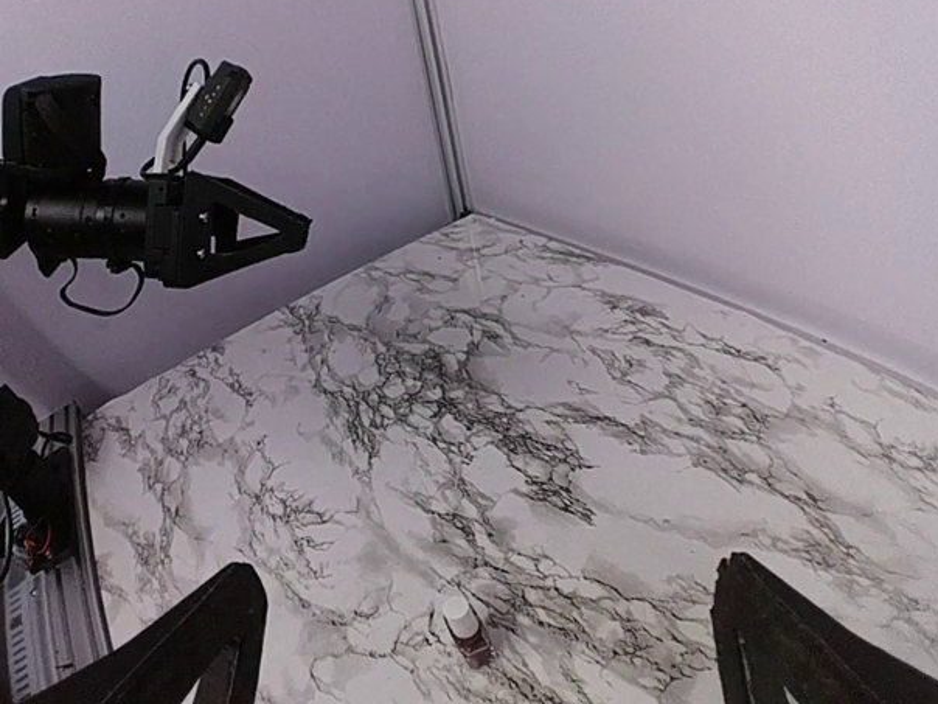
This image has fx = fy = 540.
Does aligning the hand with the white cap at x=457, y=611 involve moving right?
no
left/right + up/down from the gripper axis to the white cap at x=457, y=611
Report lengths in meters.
left 0.016 meters and down 0.192 meters
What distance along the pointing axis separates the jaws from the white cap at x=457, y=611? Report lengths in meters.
0.125 meters
